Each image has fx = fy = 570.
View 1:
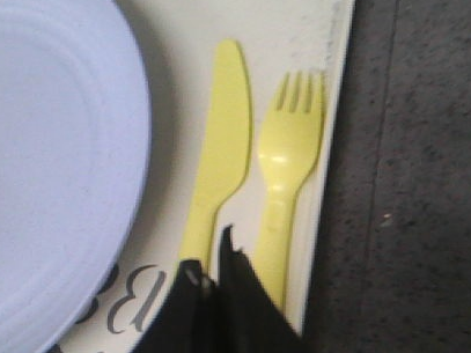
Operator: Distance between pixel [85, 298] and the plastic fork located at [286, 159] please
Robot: ~10 centimetres.
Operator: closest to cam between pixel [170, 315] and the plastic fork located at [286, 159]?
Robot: Pixel [170, 315].
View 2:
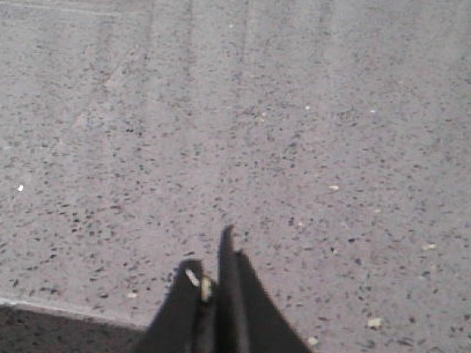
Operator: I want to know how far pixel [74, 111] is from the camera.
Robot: ~29 centimetres.
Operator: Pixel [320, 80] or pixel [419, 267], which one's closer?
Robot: Pixel [419, 267].
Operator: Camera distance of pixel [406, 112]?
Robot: ~31 centimetres.
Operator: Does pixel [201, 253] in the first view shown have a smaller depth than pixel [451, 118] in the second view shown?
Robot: Yes.
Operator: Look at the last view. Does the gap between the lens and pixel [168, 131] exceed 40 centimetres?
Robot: No.
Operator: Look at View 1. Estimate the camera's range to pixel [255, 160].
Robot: ~25 centimetres.
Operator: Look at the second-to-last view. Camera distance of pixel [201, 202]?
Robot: ~25 centimetres.
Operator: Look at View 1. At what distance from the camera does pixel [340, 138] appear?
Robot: ~25 centimetres.
